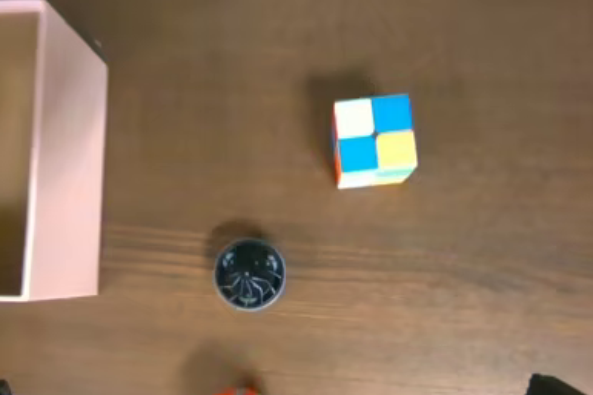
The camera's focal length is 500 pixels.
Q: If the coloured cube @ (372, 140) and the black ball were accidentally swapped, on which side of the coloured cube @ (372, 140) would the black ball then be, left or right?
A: right
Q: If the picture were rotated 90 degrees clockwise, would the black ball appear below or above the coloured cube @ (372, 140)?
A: above
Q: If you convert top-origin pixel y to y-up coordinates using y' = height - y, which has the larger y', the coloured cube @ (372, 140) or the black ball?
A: the coloured cube
